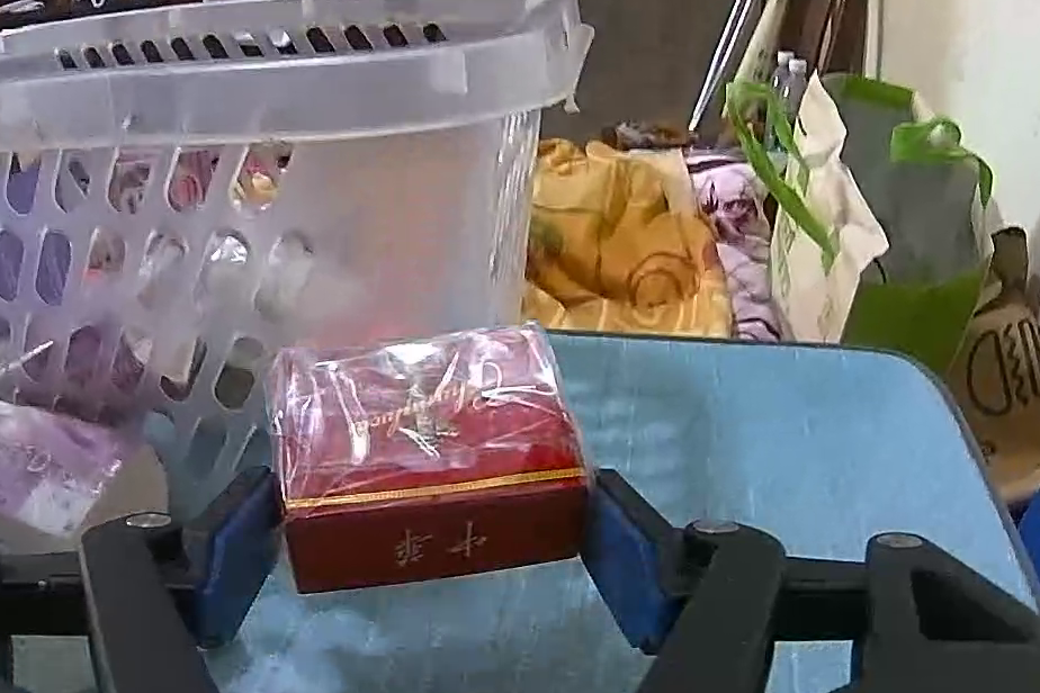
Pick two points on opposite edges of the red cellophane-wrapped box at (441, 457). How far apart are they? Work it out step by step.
Actual size: about 4.9 cm
Endpoints: (278, 475), (580, 442)
Apparent size = sqrt((580 - 278)^2 + (475 - 442)^2) = 304 px
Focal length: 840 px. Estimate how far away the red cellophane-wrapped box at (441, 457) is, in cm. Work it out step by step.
Distance from the camera = focal length * actual size / apparent size = 840 * 4.9 / 304 = 13.5 cm
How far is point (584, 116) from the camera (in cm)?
259.6
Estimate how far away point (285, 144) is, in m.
0.167
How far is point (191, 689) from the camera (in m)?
0.061
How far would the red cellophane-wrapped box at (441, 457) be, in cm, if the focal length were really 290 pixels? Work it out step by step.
Distance from the camera = focal length * actual size / apparent size = 290 * 4.9 / 304 = 4.7 cm
